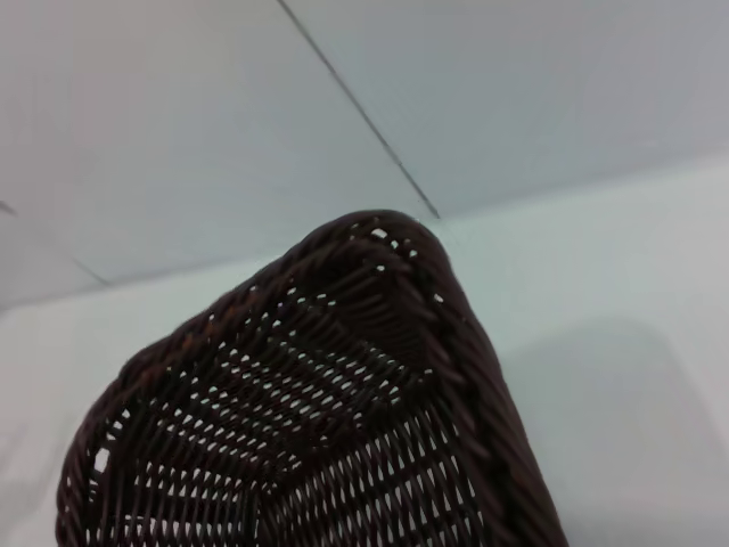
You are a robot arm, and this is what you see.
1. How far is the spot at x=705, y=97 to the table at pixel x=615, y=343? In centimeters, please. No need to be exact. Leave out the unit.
14
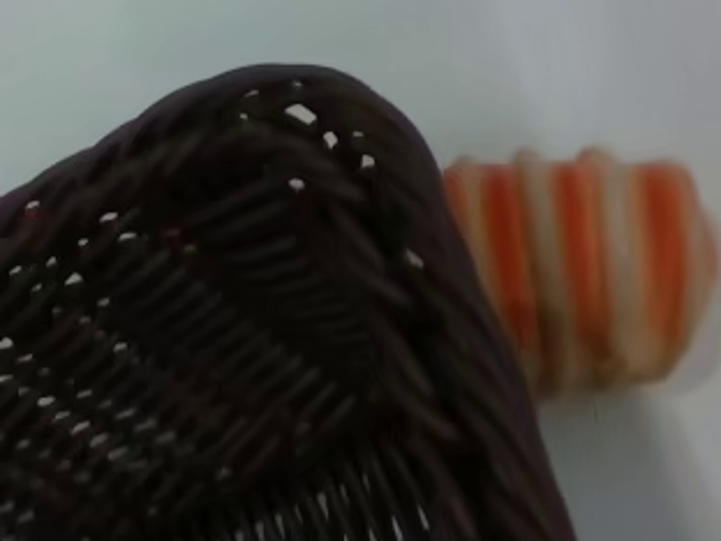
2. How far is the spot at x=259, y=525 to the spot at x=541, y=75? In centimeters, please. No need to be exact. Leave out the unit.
15
